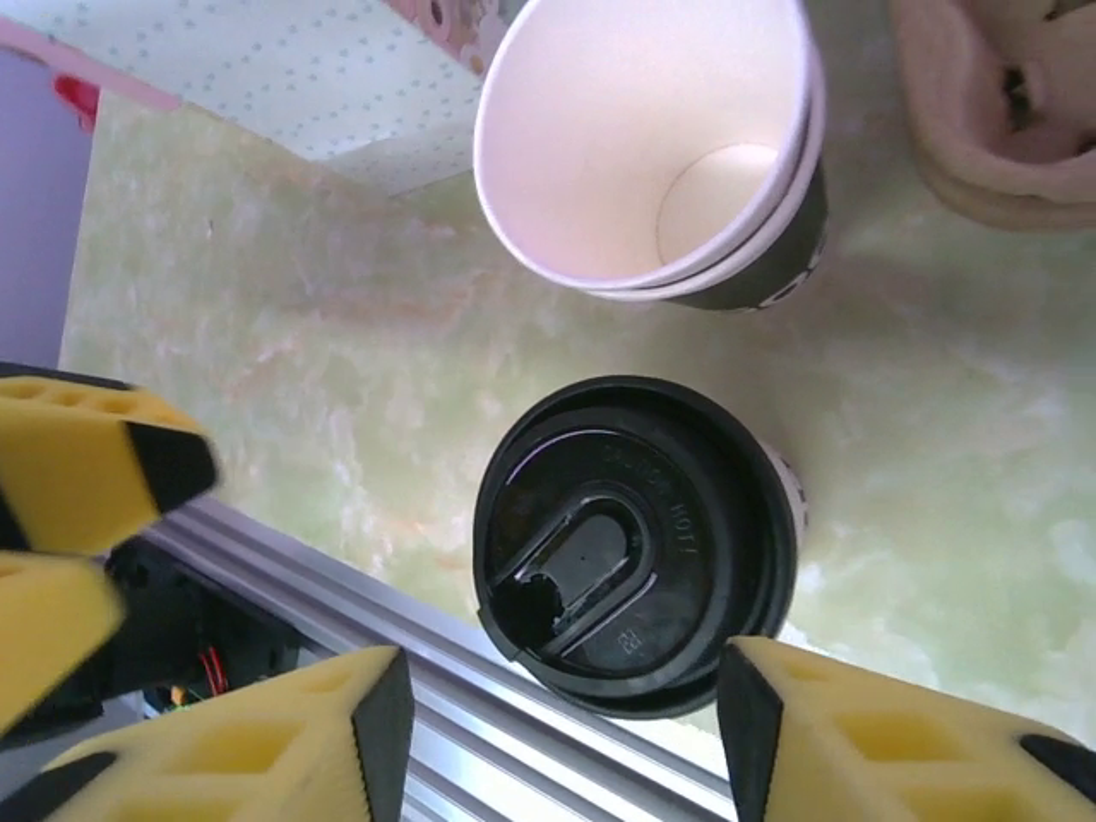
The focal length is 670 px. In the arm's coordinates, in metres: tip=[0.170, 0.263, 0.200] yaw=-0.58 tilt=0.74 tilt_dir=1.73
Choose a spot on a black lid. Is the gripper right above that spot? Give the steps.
Black lid: pixel (625, 531)
Where the gripper would land: (717, 594)
Gap right in the image ≈ -0.022 m
Gap up in the image ≈ 0.013 m
Image right, in the arm's axes = (cos(yaw), sin(yaw)) = (cos(-0.58), sin(-0.58)) = (0.836, -0.548)
Image up, in the arm's axes = (-sin(yaw), cos(yaw)) = (0.548, 0.836)
Move = gap right × image right + gap up × image up = -0.022 × (0.836, -0.548) + 0.013 × (0.548, 0.836) = (-0.011, 0.023) m
Goal = tip + move = (0.170, 0.263) + (-0.011, 0.023) = (0.159, 0.286) m
Length of the move = √((-0.011)² + 0.023²) = 0.025 m
Lined up (within 0.02 m)? 0.025 ≥ 0.02, so no
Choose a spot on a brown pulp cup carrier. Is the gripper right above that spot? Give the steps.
Brown pulp cup carrier: pixel (999, 72)
Where the gripper would land: (717, 594)
Gap right in the image ≈ 0.065 m
Gap up in the image ≈ 0.143 m
Image right, in the arm's axes = (cos(yaw), sin(yaw)) = (cos(-0.58), sin(-0.58)) = (0.836, -0.548)
Image up, in the arm's axes = (-sin(yaw), cos(yaw)) = (0.548, 0.836)
Move = gap right × image right + gap up × image up = 0.065 × (0.836, -0.548) + 0.143 × (0.548, 0.836) = (0.133, 0.084) m
Goal = tip + move = (0.170, 0.263) + (0.133, 0.084) = (0.303, 0.347) m
Length of the move = √(0.133² + 0.084²) = 0.157 m
Lined up (within 0.02 m)? 0.157 ≥ 0.02, so no
